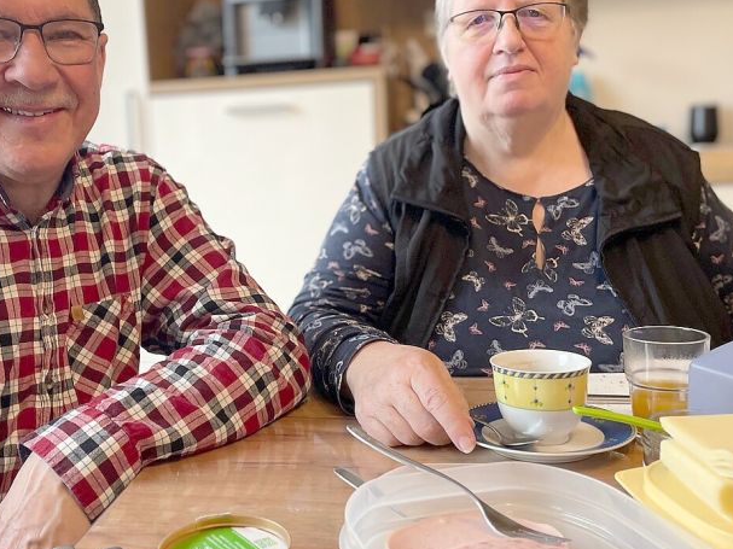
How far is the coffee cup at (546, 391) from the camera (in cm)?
90.5
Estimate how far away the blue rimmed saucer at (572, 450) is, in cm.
91.0
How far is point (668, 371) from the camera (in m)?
0.941
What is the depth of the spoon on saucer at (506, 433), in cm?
93.9
